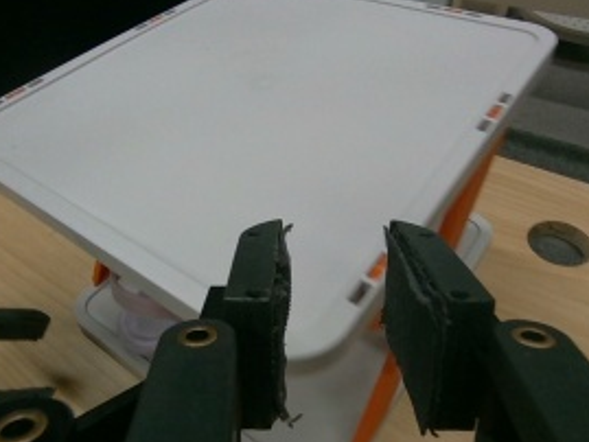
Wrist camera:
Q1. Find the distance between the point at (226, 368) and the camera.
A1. 0.061 m

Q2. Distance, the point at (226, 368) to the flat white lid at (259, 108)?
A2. 0.195 m

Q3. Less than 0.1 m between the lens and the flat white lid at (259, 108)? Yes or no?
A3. no

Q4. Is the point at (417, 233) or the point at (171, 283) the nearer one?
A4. the point at (417, 233)

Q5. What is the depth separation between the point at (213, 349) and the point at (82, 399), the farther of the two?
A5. 0.253 m

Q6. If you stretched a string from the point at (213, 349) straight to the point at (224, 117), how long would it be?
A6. 0.188 m

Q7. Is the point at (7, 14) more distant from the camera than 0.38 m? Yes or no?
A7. yes

